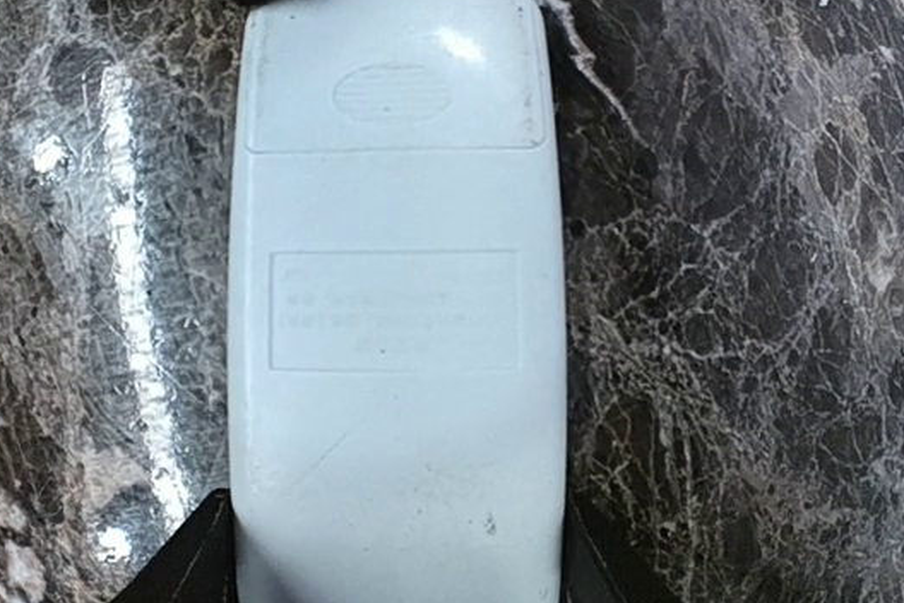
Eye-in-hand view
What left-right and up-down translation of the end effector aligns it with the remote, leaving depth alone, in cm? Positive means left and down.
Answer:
(0.1, -3.7)
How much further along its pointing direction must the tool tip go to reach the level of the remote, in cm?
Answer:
0.8
